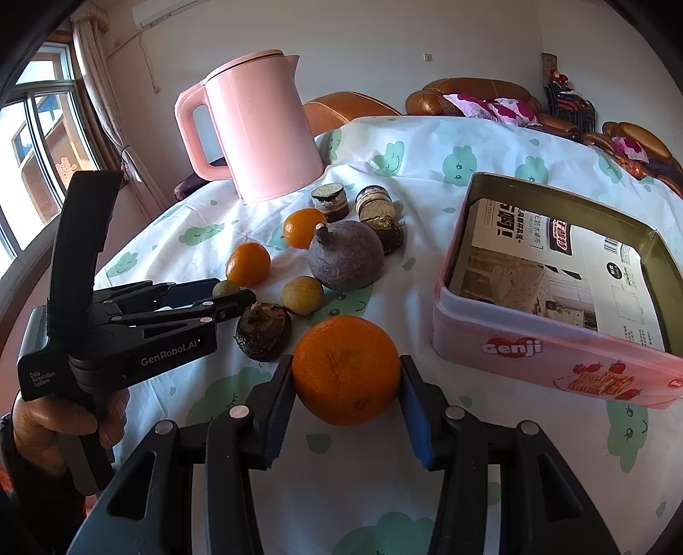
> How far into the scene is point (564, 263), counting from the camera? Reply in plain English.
I'd say 6.1 inches.
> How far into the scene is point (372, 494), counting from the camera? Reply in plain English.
I'd say 3.6 inches.
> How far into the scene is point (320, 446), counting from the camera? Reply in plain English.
I'd say 4.5 inches.
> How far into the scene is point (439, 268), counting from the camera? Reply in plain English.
I'd say 7.1 inches.
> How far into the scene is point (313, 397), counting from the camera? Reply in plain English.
I'd say 3.8 inches.
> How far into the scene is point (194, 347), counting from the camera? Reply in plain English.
I'd say 4.7 inches.
